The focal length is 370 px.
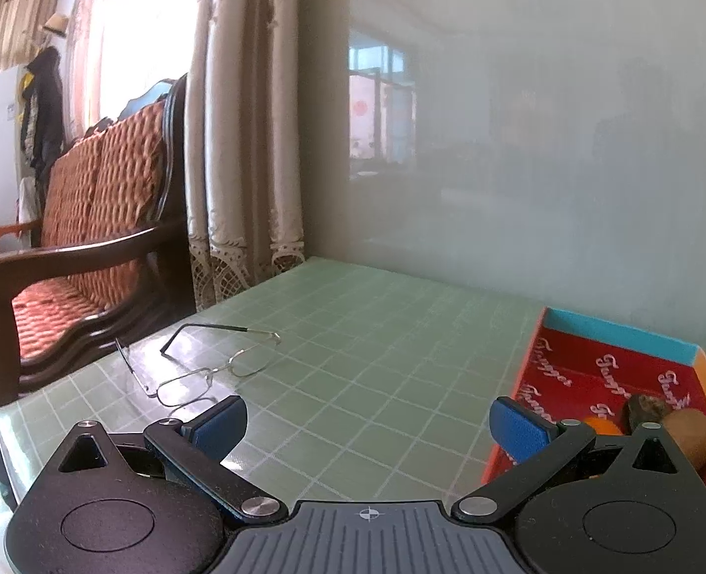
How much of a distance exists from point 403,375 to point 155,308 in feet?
1.987

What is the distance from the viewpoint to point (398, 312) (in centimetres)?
43.1

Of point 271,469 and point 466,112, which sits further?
point 466,112

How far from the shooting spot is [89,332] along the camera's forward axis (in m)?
0.599

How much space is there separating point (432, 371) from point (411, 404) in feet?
0.170

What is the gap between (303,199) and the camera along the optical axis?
682mm

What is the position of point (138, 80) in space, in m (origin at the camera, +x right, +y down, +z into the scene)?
(-0.802, -0.781, 1.055)

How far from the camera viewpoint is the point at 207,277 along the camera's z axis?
637mm

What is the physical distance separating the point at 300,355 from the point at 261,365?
0.131 ft

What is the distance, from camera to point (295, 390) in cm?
29.5

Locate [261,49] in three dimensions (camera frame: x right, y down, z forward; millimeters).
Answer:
(-164, -419, 541)

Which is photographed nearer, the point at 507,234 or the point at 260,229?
the point at 507,234

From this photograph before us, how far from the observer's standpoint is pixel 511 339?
36.8cm

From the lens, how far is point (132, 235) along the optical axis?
1.964 ft

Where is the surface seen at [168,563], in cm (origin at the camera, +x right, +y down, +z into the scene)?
(-2.9, 4.1, 4.0)

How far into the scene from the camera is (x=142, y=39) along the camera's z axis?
1011mm

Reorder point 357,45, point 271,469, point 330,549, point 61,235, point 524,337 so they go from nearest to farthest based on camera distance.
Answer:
point 330,549 < point 271,469 < point 524,337 < point 357,45 < point 61,235

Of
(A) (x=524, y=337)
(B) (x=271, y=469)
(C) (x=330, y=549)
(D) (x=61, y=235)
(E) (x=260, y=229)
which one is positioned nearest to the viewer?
(C) (x=330, y=549)

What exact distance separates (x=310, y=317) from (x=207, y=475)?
35.4cm

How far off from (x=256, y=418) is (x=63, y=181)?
1589 millimetres

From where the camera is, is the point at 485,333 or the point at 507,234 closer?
the point at 485,333

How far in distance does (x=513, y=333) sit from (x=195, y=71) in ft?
2.076

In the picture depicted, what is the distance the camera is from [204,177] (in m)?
0.584
